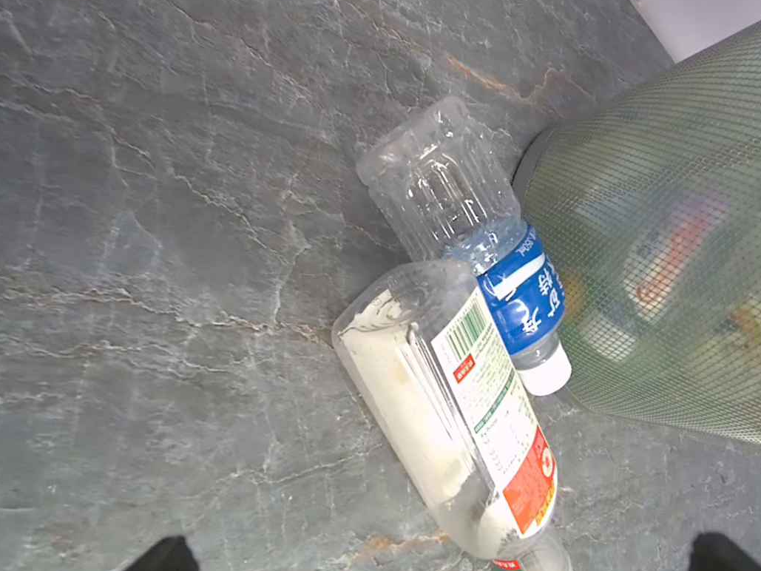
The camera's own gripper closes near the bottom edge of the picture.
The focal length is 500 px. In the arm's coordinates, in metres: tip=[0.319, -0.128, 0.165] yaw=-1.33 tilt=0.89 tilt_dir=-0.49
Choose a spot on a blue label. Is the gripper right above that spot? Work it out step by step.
Blue label: pixel (524, 294)
Going straight down, the gripper lands at: (201, 457)
Error right in the image ≈ 0.130 m
Error up in the image ≈ 0.068 m
Image right, in the arm's axes = (cos(yaw), sin(yaw)) = (cos(-1.33), sin(-1.33)) = (0.238, -0.971)
Image up, in the arm's axes = (-sin(yaw), cos(yaw)) = (0.971, 0.238)
Move = error right * image right + error up * image up = 0.130 * (0.238, -0.971) + 0.068 * (0.971, 0.238) = (0.097, -0.110) m
Target = tip + move = (0.319, -0.128) + (0.097, -0.110) = (0.416, -0.238) m
Length of the move = sqrt(0.097^2 + (-0.110)^2) = 0.147 m
Lined up (within 0.02 m)? 0.147 >= 0.02, so no
